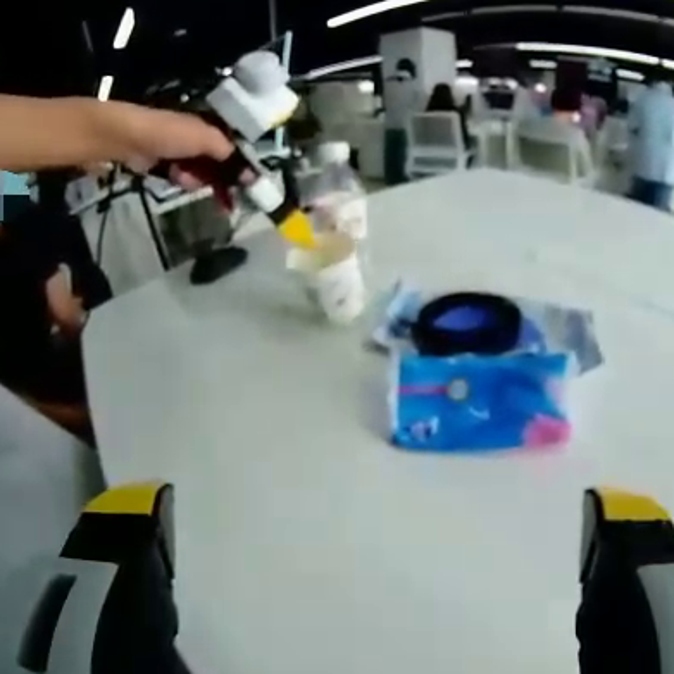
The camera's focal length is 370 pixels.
Input: If you ran np.fliplr on the photo, which side would the blue tissue pack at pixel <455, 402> appear on, right or left?
Output: left
Input: Which way would a fan aimed from the cup at the blue tissue pack push the air, right or left as seen by the camera?
Output: right
Input: If this photo were printed as a transparency, would the light blue shirt at pixel <662, 161> appear on the right or left when viewed face-down?
Output: left
Input: Laying a cloth over one half of the frame, right or left, which half leaves the part of the light blue shirt at pixel <662, 161> uncovered?
Output: left
Input: Cropping slivers off the image's lower edge, which object is lost sooner, the cup or the blue tissue pack?
Output: the blue tissue pack
